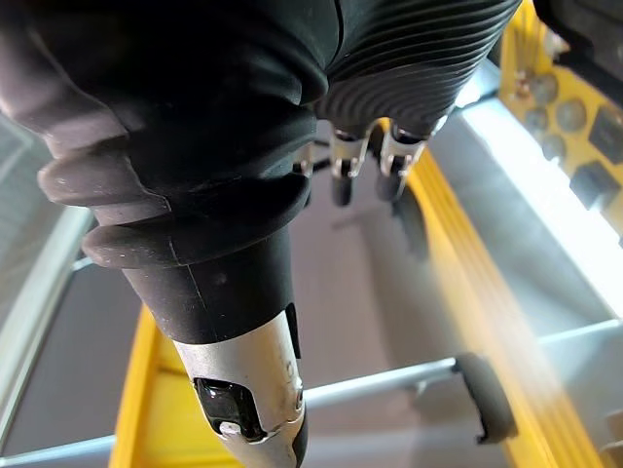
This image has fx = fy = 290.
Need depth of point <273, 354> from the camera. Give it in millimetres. 86 mm.
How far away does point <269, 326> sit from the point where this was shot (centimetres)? 8.2 cm.
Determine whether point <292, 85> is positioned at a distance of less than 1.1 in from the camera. No.
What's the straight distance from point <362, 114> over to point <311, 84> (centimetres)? 5.6 cm.
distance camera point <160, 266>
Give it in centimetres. 6.4 cm.
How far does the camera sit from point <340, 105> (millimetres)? 115 mm.
